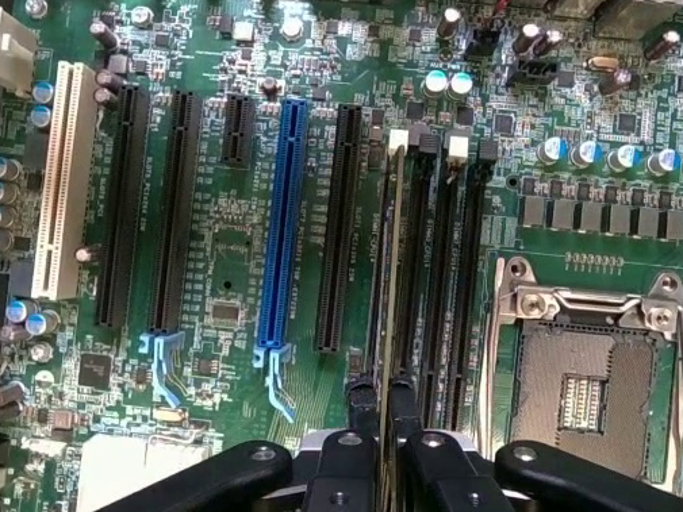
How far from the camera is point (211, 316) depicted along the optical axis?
0.201m

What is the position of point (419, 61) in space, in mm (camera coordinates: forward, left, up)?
(201, -30, 74)

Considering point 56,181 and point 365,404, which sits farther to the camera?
point 56,181

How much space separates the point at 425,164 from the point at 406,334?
62 mm

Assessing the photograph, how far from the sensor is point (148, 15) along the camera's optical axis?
0.659 ft

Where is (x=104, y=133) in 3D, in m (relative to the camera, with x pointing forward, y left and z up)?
(0.201, 0.090, 0.047)

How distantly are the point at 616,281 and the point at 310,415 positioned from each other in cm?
12.4

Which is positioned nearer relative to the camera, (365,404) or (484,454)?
(365,404)

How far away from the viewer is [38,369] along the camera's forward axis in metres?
0.201

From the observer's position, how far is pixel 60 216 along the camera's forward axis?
187 mm

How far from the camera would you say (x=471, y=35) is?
0.620 ft

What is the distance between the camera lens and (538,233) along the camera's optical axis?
0.198 metres

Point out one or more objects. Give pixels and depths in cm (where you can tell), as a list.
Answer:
- green motherboard [215,285]: 20.1 cm
- ram [388,257]
- open processor socket [587,378]: 19.5 cm

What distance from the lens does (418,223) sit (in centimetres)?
19.6

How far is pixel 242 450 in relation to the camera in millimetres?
104

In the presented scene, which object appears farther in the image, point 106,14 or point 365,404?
point 106,14

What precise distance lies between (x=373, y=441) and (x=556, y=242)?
0.118 metres

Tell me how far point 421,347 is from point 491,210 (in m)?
0.058
